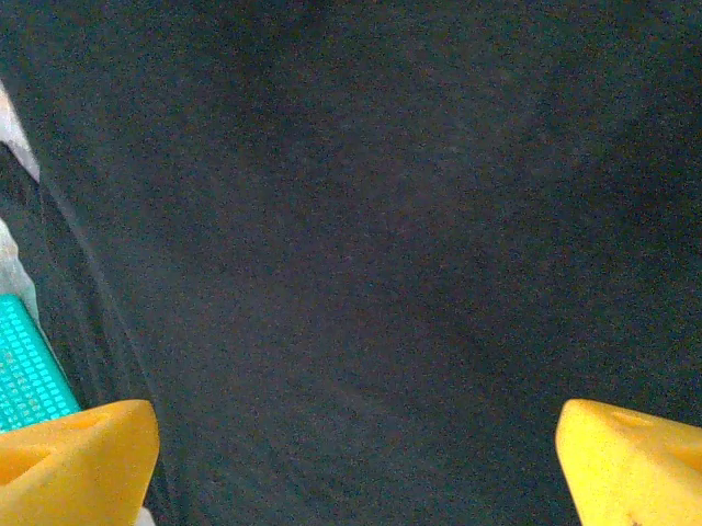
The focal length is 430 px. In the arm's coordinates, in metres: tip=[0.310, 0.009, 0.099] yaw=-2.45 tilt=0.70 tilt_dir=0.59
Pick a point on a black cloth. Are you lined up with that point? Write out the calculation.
Black cloth: at (357, 236)
Where the gripper would land if lowered vertically: (505, 292)
Error right in the image ≈ -0.066 m
Error up in the image ≈ 0.007 m
Image right, in the arm's axes = (cos(yaw), sin(yaw)) = (cos(-2.45), sin(-2.45)) = (-0.770, -0.638)
Image up, in the arm's axes = (-sin(yaw), cos(yaw)) = (0.638, -0.770)
Move = error right × image right + error up × image up = -0.066 × (-0.770, -0.638) + 0.007 × (0.638, -0.770) = (0.055, 0.037) m
New position = tip + move = (0.310, 0.009) + (0.055, 0.037) = (0.365, 0.046) m
Length of the move = √(0.055² + 0.037²) = 0.066 m
Lined up (within 0.02 m)? 0.066 ≥ 0.02, so no
